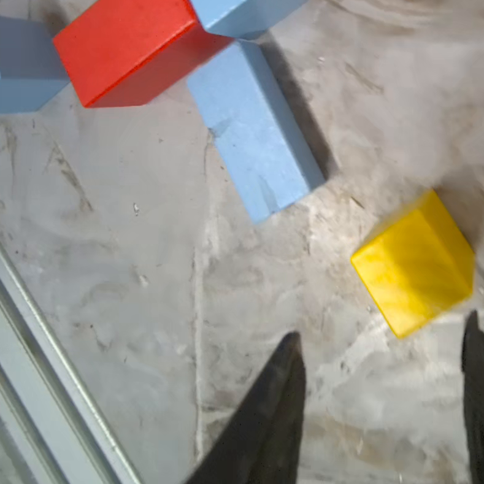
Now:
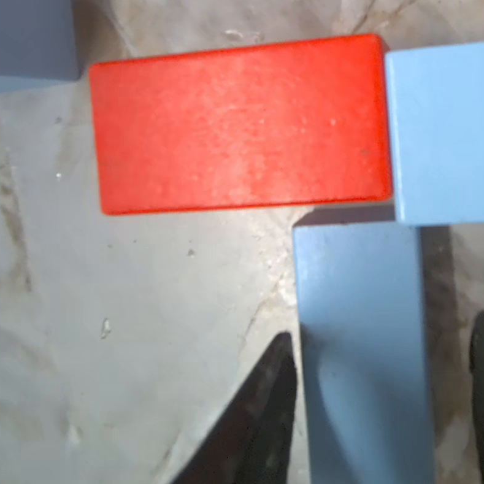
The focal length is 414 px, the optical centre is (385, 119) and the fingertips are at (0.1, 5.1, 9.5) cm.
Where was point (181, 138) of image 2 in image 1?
[101, 49]
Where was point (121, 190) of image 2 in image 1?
[87, 90]
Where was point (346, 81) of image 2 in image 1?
out of view
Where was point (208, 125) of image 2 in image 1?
[110, 35]
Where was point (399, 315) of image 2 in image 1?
[250, 94]
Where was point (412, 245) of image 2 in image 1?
[241, 53]
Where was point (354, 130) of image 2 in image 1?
out of view
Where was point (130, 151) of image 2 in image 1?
[83, 69]
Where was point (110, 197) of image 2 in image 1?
[84, 96]
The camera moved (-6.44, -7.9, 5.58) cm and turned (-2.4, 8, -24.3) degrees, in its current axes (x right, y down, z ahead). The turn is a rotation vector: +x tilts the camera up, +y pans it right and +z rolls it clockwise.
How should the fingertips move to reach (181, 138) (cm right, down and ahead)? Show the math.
In image 1: (101, 49)
Lens distortion: small
With the camera's turn undone = (101, 49) rotated by (2.4, -8, 24.3) degrees = (71, -115)
Parallax in y = -115 - 138 = -253 px
Pixels from centre = -115 - 119 = -234 px
Depth = (focal length * move down - pixels from centre * move ahead) / parallax = (414 * (-7.9) - (-234) * 5.58) / (-253) = (-3270.6 - (-1305.72)) / (-253) = -1964.88 / (-253) = 7.8 cm
Right of the camera = (x - centre x) * depth / focal length = (181 - 385) * 7.8 / 414 = -3.8 cm
Down from the camera = (y - centre y) * depth / focal length = (138 - 119) * 7.8 / 414 = 0.4 cm
Offset = (right, down, depth) - fingertips = (-3.8, 0.4, 7.8) - (0.1, 5.1, 9.5) = (-3.9, -4.7, -1.7) cm
Would closing now pinch that exact spot? no
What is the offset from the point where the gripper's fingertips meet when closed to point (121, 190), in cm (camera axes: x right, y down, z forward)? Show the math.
In image 1: (87, 90)
Lens distortion: small
With the camera's turn undone = (87, 90) rotated by (2.4, -8, 24.3) degrees = (36, -80)
Parallax in y = -80 - 190 = -270 px
Pixels from centre = -80 - 119 = -199 px
Depth = (focal length * move down - pixels from centre * move ahead) / parallax = (414 * (-7.9) - (-199) * 5.58) / (-270) = (-3270.6 - (-1110.42)) / (-270) = -2160.18 / (-270) = 8.0 cm
Right of the camera = (x - centre x) * depth / focal length = (121 - 385) * 8.0 / 414 = -5.1 cm
Down from the camera = (y - centre y) * depth / focal length = (190 - 119) * 8.0 / 414 = 1.4 cm
Offset = (right, down, depth) - fingertips = (-5.1, 1.4, 8.0) - (0.1, 5.1, 9.5) = (-5.2, -3.7, -1.5) cm
Would closing now pinch that exact spot? no
